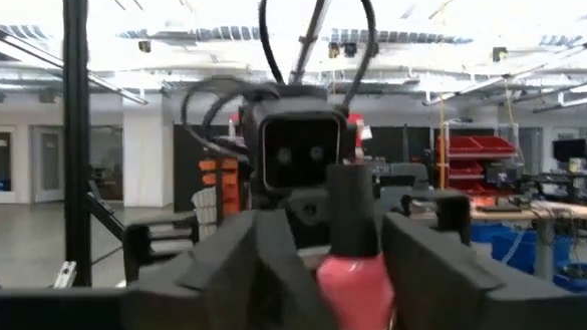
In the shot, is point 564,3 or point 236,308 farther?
point 564,3

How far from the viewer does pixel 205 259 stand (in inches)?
2.73

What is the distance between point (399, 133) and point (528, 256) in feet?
8.337

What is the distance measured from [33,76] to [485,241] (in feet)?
21.656

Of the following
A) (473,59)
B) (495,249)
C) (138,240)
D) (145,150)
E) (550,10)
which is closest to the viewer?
(138,240)

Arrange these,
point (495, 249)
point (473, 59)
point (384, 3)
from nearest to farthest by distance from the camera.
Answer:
point (495, 249) → point (384, 3) → point (473, 59)

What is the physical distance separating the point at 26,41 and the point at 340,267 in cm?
510.9

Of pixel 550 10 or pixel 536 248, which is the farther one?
pixel 550 10

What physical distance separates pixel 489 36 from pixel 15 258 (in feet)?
20.454

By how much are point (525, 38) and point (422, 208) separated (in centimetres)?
564.6

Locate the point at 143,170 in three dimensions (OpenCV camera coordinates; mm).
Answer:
(-2445, 83, 5199)

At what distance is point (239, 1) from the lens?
3661 mm

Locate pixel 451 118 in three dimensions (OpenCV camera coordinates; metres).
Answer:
(2.576, -0.755, 5.330)

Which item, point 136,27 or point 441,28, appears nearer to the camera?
point 136,27

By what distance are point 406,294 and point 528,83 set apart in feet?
21.322

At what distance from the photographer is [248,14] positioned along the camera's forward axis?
389.1 centimetres

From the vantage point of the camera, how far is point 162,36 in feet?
12.849

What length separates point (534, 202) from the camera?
2582mm

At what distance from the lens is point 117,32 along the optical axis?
3755mm

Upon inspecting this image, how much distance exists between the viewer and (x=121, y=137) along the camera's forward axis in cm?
515.8

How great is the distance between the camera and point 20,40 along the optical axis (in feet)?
12.155

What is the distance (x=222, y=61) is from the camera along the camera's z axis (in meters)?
4.810

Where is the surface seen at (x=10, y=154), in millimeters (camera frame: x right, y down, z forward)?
(-4447, -158, 4908)
